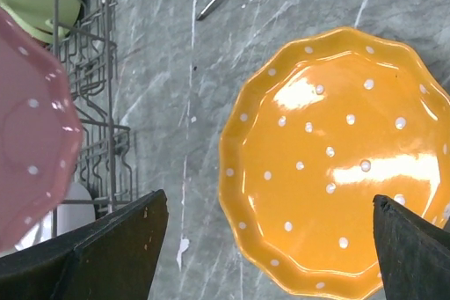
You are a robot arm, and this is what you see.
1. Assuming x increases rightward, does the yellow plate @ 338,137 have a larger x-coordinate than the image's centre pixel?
yes
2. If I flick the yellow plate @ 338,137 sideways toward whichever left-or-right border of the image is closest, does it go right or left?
right
